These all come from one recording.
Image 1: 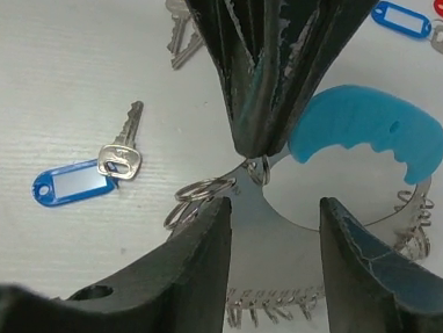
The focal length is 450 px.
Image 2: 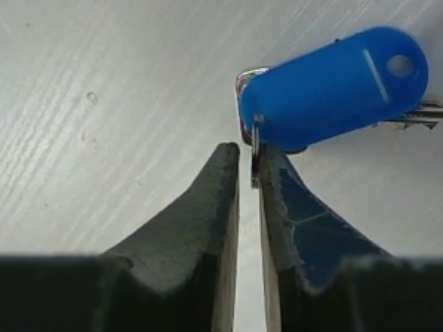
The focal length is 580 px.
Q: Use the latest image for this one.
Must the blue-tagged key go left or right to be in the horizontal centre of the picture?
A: Left
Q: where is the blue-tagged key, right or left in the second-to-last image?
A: Left
